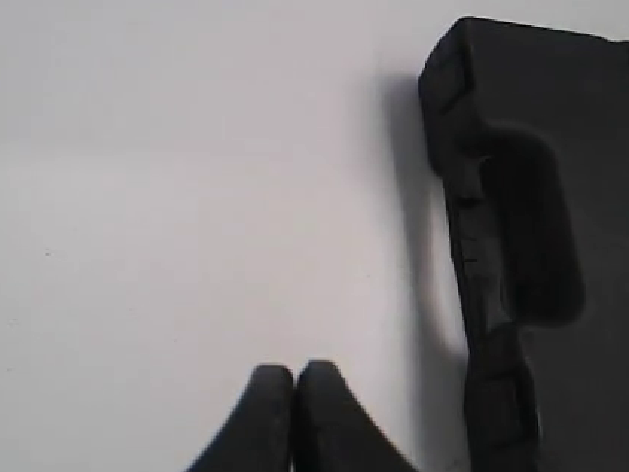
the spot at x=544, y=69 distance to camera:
42.7 cm
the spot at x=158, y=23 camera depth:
43.7 cm
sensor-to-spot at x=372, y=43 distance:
47.5 cm
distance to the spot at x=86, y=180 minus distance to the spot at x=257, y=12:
-8.3 cm
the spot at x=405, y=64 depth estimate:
47.4 cm
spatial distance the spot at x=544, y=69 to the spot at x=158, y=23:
22.7 cm
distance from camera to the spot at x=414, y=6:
50.0 cm
